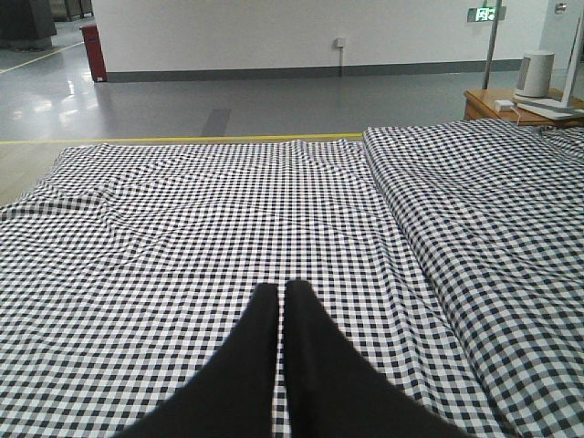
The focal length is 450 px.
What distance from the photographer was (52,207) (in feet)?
3.718

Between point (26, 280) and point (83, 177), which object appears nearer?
point (26, 280)

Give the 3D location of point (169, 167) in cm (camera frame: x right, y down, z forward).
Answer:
(-33.9, -9.7, 136.4)

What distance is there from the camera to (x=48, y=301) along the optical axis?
0.818 metres

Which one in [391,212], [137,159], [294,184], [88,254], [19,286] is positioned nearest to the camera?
[19,286]

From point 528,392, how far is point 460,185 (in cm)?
58.7

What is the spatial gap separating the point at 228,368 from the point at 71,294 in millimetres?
859

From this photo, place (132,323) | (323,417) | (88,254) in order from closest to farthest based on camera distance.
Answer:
(323,417) < (132,323) < (88,254)

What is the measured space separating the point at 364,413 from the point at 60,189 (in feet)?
4.343

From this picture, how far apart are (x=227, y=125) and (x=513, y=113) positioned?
7.035 feet

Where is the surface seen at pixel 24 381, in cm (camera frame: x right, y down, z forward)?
(-37.2, 26.3, 65.8)

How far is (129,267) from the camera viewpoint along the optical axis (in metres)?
0.904

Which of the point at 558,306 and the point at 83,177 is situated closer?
the point at 558,306

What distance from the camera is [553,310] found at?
63.2 cm

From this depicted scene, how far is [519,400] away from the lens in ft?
1.783

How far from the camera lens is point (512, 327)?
0.617 meters

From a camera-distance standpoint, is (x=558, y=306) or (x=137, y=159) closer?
(x=558, y=306)

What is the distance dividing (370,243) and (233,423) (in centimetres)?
91.5

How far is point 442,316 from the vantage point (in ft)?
2.410

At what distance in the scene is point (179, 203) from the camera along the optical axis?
1140 mm

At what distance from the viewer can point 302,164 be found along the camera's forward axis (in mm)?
1352

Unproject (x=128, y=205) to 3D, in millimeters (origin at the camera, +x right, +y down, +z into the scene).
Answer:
(-387, 15, 1144)

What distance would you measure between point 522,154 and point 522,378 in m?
0.741
